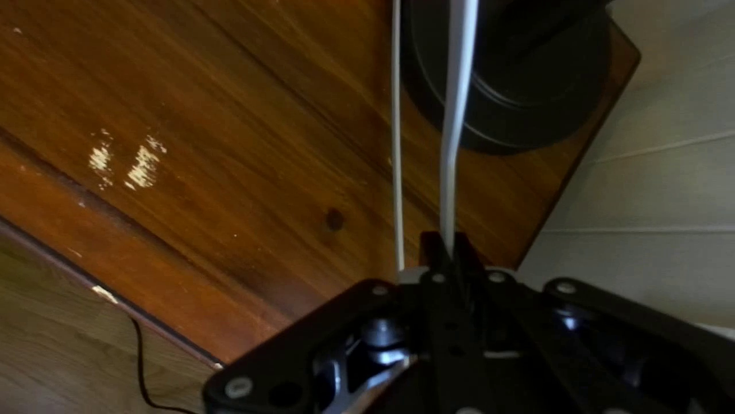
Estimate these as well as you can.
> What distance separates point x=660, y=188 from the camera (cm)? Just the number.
31.8
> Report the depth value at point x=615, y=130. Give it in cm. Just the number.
39.7
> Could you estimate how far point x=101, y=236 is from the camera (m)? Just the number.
0.222
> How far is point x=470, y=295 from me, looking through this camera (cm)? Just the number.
13.9
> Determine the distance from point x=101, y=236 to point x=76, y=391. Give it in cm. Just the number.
60.5
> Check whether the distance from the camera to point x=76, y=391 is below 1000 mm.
Yes
